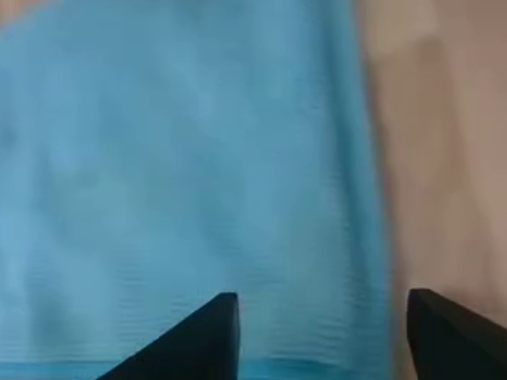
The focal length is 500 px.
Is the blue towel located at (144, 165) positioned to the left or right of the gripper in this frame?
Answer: left
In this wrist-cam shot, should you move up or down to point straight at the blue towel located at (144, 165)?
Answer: up
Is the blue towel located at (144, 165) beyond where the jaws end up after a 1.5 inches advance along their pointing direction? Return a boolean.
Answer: true
